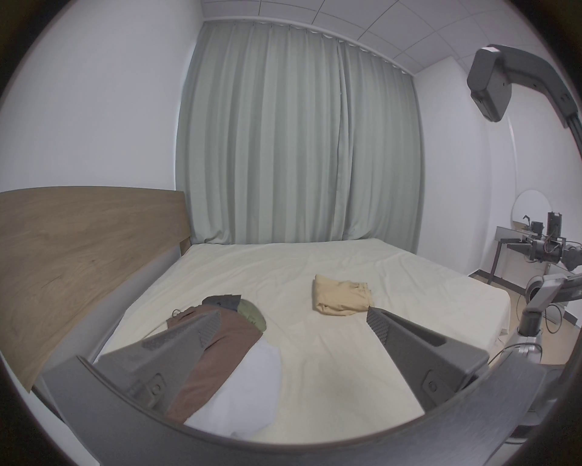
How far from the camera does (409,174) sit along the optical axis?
1627mm

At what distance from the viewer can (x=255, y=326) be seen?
447mm

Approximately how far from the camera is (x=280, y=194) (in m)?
1.402

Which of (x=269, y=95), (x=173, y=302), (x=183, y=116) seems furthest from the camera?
(x=269, y=95)

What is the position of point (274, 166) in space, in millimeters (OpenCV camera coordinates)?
(-149, -605, 1345)

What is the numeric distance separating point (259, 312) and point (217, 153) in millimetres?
1249

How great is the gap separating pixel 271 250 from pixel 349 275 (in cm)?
64.2

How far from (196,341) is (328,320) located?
21.67 inches

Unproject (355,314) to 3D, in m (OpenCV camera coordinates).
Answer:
(0.248, 0.310, 0.540)

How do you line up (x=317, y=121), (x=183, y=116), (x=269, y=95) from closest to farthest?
(x=183, y=116), (x=269, y=95), (x=317, y=121)

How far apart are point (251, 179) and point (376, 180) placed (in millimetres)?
1308

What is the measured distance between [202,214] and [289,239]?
828 mm

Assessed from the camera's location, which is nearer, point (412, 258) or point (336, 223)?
point (412, 258)

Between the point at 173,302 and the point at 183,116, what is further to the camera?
the point at 183,116

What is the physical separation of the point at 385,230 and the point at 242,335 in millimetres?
1931

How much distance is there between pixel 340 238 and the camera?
5.352ft

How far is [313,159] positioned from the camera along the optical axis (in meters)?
1.389

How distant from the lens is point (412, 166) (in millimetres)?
1611

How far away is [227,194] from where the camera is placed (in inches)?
51.19

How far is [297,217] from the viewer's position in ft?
4.935

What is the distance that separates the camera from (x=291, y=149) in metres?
1.312

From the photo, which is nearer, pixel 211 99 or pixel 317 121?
pixel 211 99

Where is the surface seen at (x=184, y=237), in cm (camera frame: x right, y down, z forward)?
(-85.9, 3.2, 112.4)
